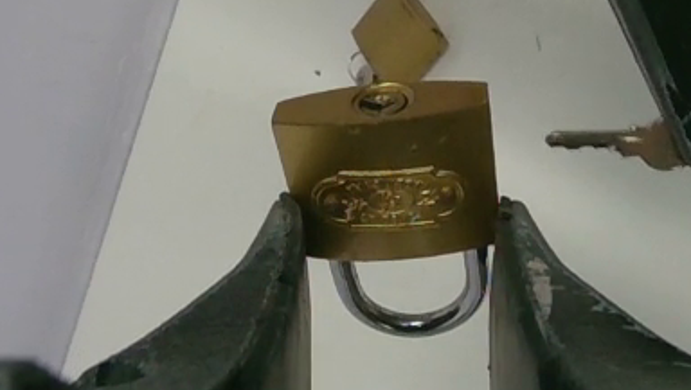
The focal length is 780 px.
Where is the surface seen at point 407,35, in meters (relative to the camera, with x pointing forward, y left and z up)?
(0.500, -0.041, 0.105)

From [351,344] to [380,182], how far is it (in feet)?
0.17

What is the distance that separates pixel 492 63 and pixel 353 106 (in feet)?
1.17

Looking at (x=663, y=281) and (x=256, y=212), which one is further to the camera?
(x=256, y=212)

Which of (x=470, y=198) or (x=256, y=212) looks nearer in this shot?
(x=470, y=198)

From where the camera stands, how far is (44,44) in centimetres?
69.9

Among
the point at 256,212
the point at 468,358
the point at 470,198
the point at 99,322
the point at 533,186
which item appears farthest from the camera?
the point at 99,322

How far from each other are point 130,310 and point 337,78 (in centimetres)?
31.5

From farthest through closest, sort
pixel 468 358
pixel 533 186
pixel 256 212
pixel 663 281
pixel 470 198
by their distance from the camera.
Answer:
1. pixel 256 212
2. pixel 533 186
3. pixel 663 281
4. pixel 470 198
5. pixel 468 358

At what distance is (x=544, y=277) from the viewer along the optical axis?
102 mm

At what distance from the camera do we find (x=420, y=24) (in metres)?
0.49

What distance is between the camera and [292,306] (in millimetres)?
108

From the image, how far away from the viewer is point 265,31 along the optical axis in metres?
0.63

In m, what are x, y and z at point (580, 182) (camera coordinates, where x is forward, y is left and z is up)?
(0.421, -0.130, 0.007)

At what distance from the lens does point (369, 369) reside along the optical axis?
76 mm

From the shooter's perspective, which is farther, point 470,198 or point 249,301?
point 470,198

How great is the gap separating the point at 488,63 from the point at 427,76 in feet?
0.16

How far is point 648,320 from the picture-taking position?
0.39 m

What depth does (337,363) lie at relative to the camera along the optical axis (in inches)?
3.07

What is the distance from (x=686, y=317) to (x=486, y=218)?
0.29 m

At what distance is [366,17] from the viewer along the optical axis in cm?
52.8

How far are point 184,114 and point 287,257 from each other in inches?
23.90

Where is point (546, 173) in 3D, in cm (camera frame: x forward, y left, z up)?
(43.6, -11.5, 1.2)
